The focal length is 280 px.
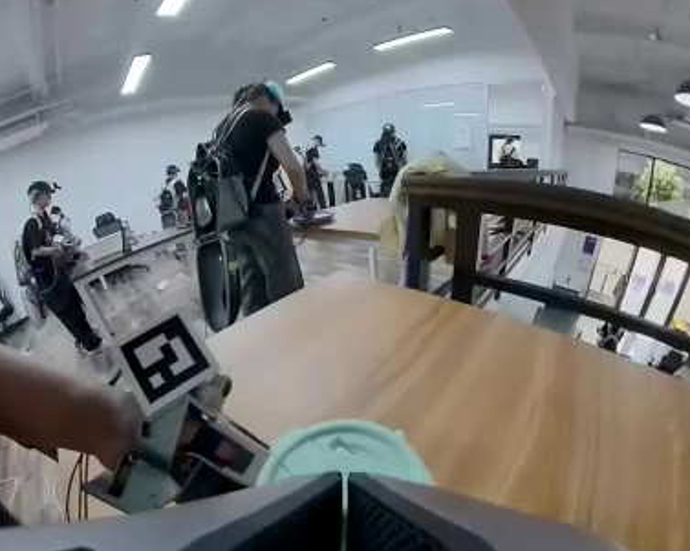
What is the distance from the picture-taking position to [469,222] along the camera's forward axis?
2.115 ft

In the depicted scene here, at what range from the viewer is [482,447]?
27.1cm

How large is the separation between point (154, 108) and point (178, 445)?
607.1 cm

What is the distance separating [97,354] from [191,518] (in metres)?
3.07

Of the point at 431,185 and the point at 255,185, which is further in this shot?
the point at 255,185

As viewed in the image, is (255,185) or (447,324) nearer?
(447,324)

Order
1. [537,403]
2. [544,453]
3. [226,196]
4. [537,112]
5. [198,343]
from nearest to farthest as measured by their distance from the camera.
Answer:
1. [198,343]
2. [544,453]
3. [537,403]
4. [226,196]
5. [537,112]

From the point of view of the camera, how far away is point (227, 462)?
168mm

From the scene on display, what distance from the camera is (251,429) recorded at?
33.2cm

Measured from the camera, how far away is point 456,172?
0.70 meters

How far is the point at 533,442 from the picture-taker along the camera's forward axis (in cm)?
26.3

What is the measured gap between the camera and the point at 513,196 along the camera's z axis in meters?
0.55

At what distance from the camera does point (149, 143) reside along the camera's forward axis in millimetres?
4279

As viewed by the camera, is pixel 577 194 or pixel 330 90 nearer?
pixel 577 194

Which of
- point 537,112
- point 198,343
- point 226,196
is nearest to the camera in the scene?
point 198,343

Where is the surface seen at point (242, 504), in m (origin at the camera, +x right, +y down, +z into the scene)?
(-0.032, 0.067, 0.061)

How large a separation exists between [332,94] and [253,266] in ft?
17.25

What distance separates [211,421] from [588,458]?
16.66 inches

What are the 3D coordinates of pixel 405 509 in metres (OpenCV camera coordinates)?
(0.019, 0.069, 0.063)

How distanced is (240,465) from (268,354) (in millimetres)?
331

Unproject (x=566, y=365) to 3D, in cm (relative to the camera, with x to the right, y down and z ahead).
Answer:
(38.0, 13.4, 37.9)

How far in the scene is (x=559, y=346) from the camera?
0.43m

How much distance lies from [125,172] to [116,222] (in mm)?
907
